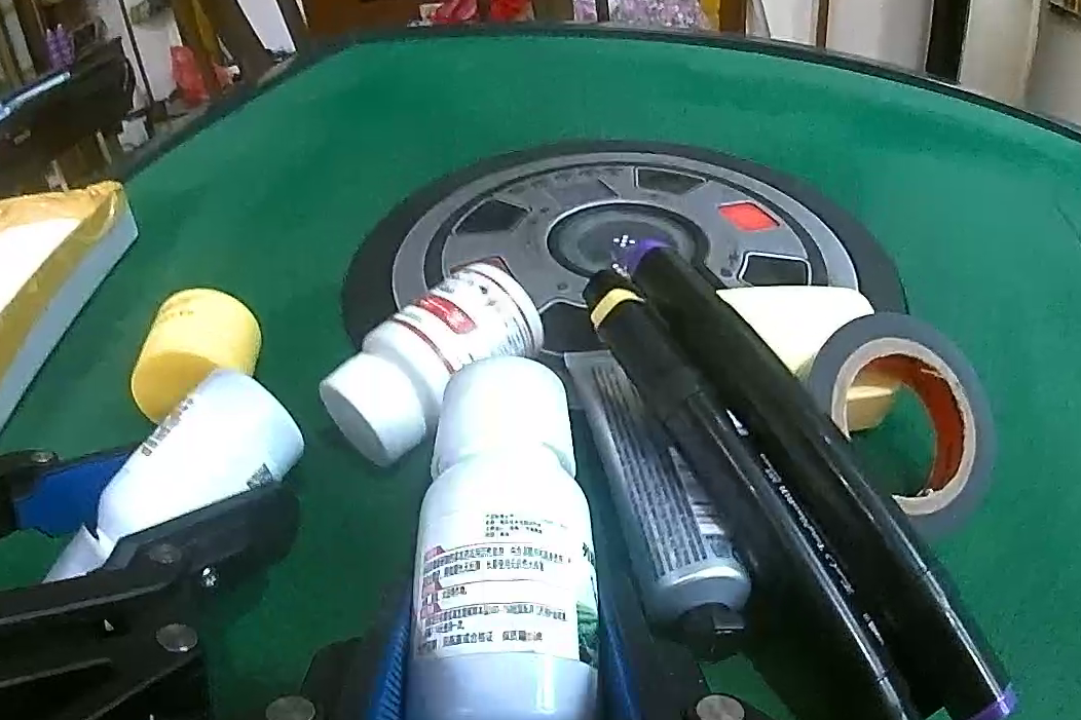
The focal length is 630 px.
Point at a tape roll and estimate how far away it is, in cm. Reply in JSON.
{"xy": [893, 348], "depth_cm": 14.0}
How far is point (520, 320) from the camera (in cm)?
17.9
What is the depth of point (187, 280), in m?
0.274
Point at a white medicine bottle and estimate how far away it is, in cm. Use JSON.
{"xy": [505, 603], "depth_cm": 9.8}
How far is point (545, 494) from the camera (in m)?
0.114
